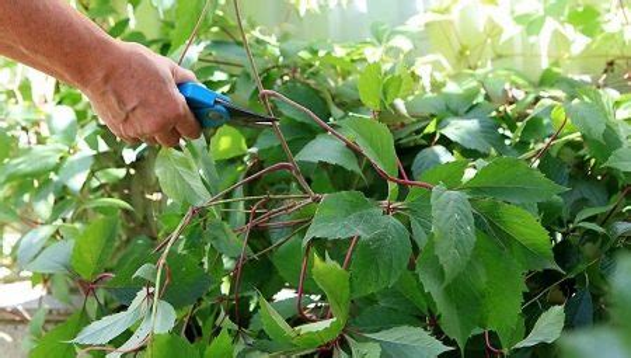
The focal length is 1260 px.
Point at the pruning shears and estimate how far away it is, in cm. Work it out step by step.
Pixel: (219, 108)
Edge pixels: (178, 89), (268, 125)
Size in pixels = sqrt((268 - 178)**2 + (125 - 89)**2) = 97 px
Real size ~ 8.9 cm
Depth = focal length * real size / size in pixels = 1260 * 8.9 / 97 = 115.6 cm
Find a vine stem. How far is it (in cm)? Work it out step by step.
Pixel: (347, 142)
Edge pixels: (262, 90), (429, 188)
Size in pixels = sqrt((429 - 262)**2 + (188 - 90)**2) = 194 px
Real size ~ 18.5 cm
Depth = focal length * real size / size in pixels = 1260 * 18.5 / 194 = 120.2 cm
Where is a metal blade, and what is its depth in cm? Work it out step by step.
Pixel: (247, 115)
Edge pixels: (216, 100), (271, 124)
Size in pixels = sqrt((271 - 216)**2 + (124 - 100)**2) = 60 px
Real size ~ 5.6 cm
Depth = focal length * real size / size in pixels = 1260 * 5.6 / 60 = 117.6 cm
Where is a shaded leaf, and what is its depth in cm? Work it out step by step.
Pixel: (512, 181)
Edge pixels: (464, 183), (564, 188)
Size in pixels = sqrt((564 - 464)**2 + (188 - 183)**2) = 100 px
Real size ~ 8.3 cm
Depth = focal length * real size / size in pixels = 1260 * 8.3 / 100 = 104.6 cm
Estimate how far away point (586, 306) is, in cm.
122.0
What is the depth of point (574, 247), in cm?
128.8
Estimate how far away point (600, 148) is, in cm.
131.6
